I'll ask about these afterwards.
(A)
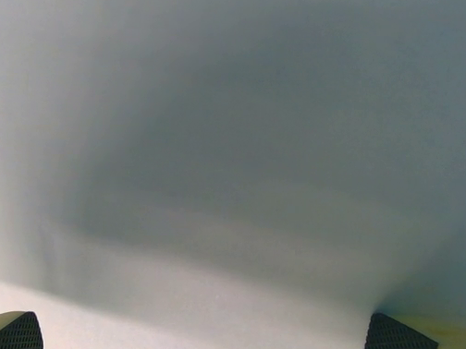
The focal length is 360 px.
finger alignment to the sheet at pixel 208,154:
0 centimetres right and 4 centimetres up
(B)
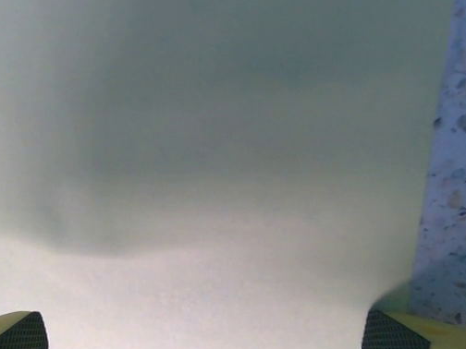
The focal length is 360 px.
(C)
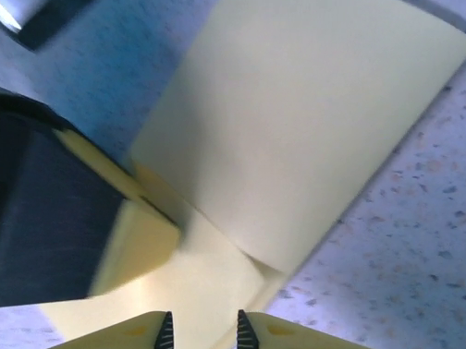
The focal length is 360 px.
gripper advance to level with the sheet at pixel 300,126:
7 centimetres
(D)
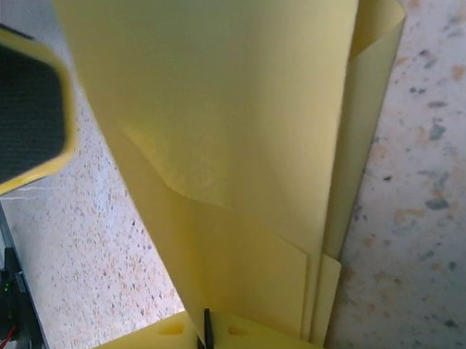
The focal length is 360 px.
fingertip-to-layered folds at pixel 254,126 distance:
5 centimetres
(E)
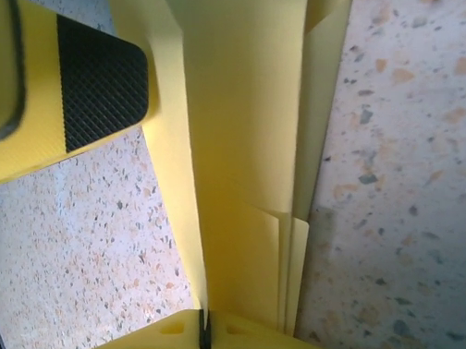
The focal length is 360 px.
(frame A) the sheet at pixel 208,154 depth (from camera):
9 centimetres
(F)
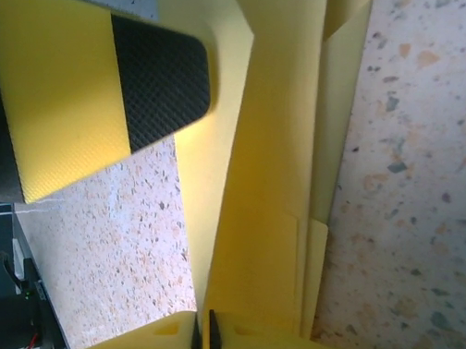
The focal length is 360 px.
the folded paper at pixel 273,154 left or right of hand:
right
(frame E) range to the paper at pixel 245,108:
8 centimetres
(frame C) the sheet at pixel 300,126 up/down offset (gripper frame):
3 centimetres up
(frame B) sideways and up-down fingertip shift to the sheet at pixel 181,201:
1 centimetre left and 3 centimetres up
